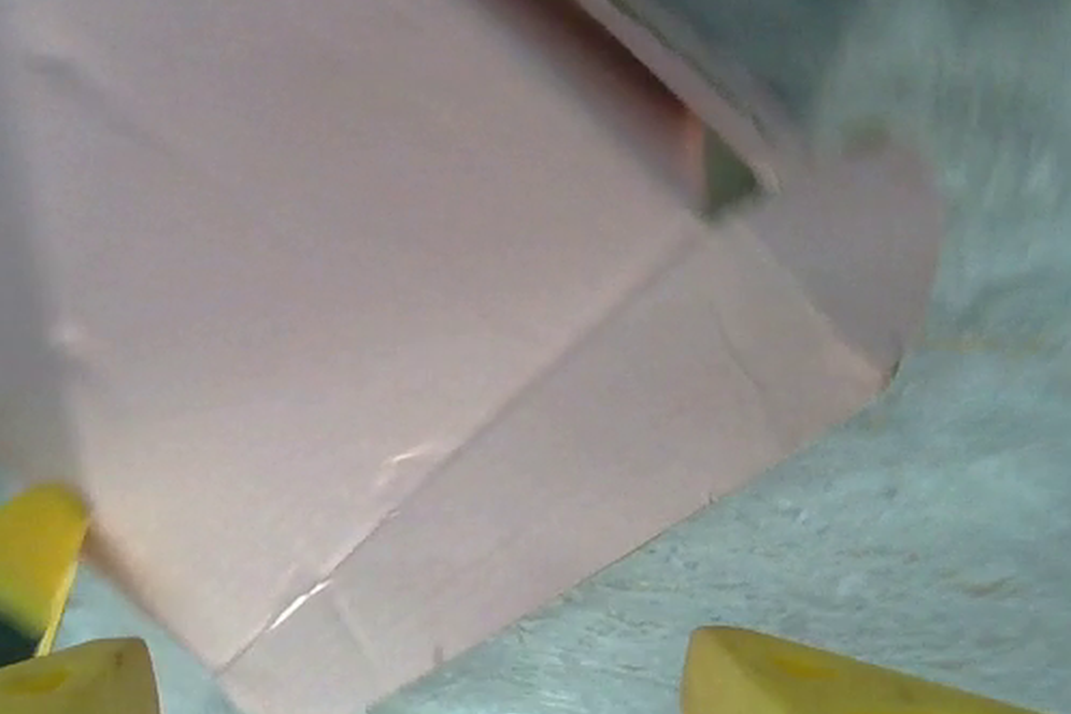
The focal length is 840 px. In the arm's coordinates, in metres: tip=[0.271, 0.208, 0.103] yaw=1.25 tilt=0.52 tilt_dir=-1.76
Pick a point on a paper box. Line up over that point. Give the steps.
Paper box: at (325, 259)
Going straight down, the gripper lands at: (624, 369)
Offset right in the picture: about -0.060 m
Offset up in the picture: about 0.013 m
Picture right, in the arm's axes = (cos(yaw), sin(yaw)) = (cos(1.25), sin(1.25)) = (0.315, 0.949)
Picture up, in the arm's axes = (-sin(yaw), cos(yaw)) = (-0.949, 0.315)
Move = offset right * picture right + offset up * picture up = -0.060 * (0.315, 0.949) + 0.013 * (-0.949, 0.315) = (-0.031, -0.053) m
Goal = tip + move = (0.271, 0.208) + (-0.031, -0.053) = (0.240, 0.155) m
Distance to move = sqrt((-0.031)^2 + (-0.053)^2) = 0.061 m
Lined up to begin with (within 0.02 m)? 0.061 >= 0.02, so no
